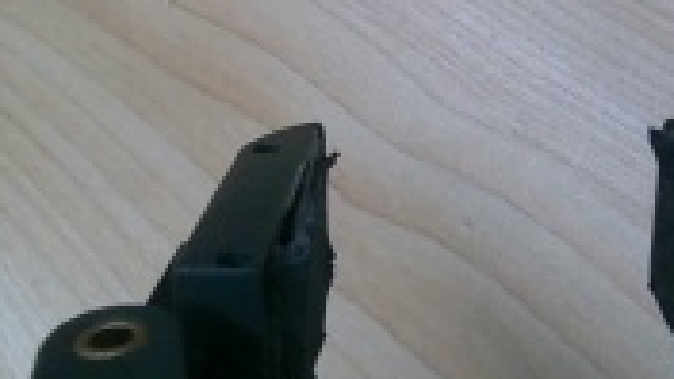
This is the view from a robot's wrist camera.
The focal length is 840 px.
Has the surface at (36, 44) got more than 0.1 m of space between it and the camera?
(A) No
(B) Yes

(B) Yes

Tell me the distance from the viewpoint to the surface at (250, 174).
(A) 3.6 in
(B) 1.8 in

(A) 3.6 in

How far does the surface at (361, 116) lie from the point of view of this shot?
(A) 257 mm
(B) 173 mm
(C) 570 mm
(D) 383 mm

(B) 173 mm

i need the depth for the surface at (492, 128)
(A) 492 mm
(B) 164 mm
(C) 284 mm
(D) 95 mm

(B) 164 mm

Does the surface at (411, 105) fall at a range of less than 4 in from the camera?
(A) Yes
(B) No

(B) No

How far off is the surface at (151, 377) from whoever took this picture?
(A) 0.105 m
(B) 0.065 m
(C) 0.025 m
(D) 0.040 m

(B) 0.065 m

